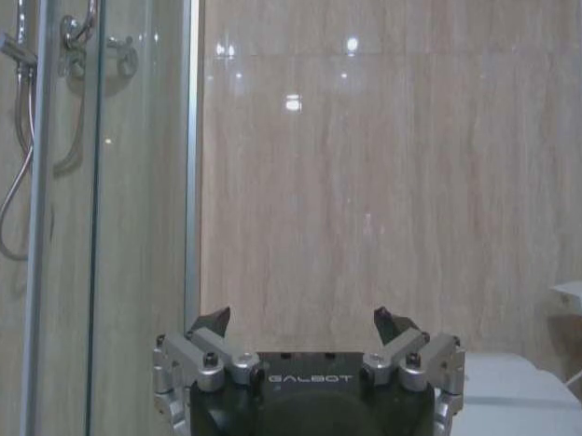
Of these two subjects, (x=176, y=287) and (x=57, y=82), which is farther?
(x=176, y=287)

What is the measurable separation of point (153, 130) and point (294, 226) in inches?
14.97

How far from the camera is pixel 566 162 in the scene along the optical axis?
0.780 m

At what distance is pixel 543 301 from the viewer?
0.759 m

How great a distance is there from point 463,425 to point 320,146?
562 millimetres

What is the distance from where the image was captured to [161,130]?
700 millimetres

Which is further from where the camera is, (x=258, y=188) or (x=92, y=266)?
(x=258, y=188)

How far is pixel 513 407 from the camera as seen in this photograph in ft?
1.543

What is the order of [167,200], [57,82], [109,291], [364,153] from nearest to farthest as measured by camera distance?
[57,82] < [109,291] < [167,200] < [364,153]

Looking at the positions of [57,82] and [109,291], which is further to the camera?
[109,291]

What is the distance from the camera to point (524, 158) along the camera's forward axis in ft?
2.580

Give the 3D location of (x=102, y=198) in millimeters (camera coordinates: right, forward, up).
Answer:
(-302, 480, 23)

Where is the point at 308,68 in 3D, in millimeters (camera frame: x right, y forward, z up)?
(48, 844, 313)

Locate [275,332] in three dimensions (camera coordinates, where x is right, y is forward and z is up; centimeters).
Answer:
(-4.0, 79.1, -22.7)

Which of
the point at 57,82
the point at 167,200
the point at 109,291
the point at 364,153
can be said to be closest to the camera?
the point at 57,82

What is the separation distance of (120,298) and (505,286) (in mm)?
890

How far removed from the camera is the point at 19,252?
0.782 m

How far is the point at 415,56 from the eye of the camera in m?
0.821

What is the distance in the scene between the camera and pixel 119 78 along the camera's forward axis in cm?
54.7

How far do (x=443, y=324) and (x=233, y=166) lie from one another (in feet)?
2.100

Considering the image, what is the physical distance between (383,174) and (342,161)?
0.368ft

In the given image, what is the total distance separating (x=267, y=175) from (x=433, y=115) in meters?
0.463

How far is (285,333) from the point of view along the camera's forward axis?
0.789 meters
